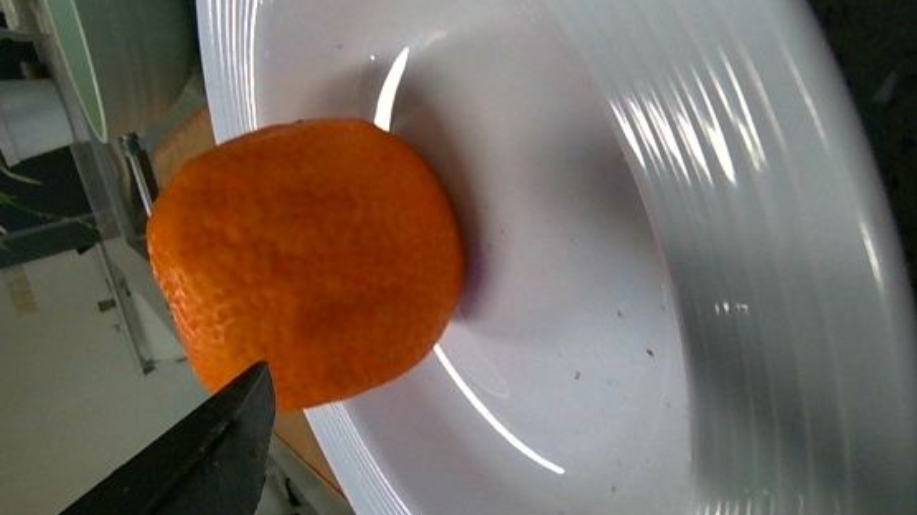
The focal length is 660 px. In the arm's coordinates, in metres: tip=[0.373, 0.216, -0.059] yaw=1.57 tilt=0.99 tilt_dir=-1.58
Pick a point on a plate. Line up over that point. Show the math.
Plate: at (663, 416)
Going straight down, the gripper lands at: (672, 310)
Gap right in the image ≈ 0.004 m
Gap up in the image ≈ -0.022 m
Image right, in the arm's axes = (cos(yaw), sin(yaw)) = (cos(1.57), sin(1.57)) = (0.001, 1.000)
Image up, in the arm's axes = (-sin(yaw), cos(yaw)) = (-1.000, 0.001)
Move = gap right × image right + gap up × image up = 0.004 × (0.001, 1.000) + (-0.022) × (-1.000, 0.001) = (0.022, 0.004) m
New position = tip + move = (0.373, 0.216) + (0.022, 0.004) = (0.395, 0.220) m
Distance to move = √(0.022² + 0.004²) = 0.022 m
Lined up before the move (within 0.02 m)? 0.022 ≥ 0.02, so no
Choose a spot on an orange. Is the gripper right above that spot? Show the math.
Orange: at (307, 251)
Going straight down, the gripper lands at: (672, 310)
Gap right in the image ≈ -0.055 m
Gap up in the image ≈ -0.002 m
Image right, in the arm's axes = (cos(yaw), sin(yaw)) = (cos(1.57), sin(1.57)) = (0.001, 1.000)
Image up, in the arm's axes = (-sin(yaw), cos(yaw)) = (-1.000, 0.001)
Move = gap right × image right + gap up × image up = -0.055 × (0.001, 1.000) + (-0.002) × (-1.000, 0.001) = (0.002, -0.055) m
New position = tip + move = (0.373, 0.216) + (0.002, -0.055) = (0.375, 0.161) m
Distance to move = √(0.002² + (-0.055)²) = 0.055 m
Lined up (within 0.02 m)? 0.055 ≥ 0.02, so no
